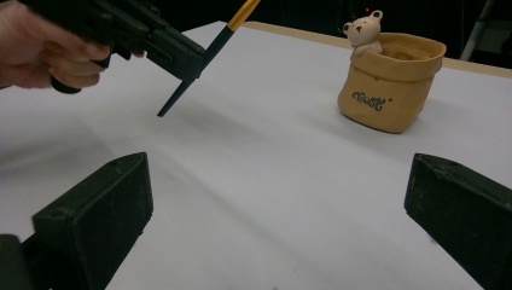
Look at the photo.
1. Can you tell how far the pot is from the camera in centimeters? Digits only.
23.4
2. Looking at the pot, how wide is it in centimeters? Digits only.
7.3
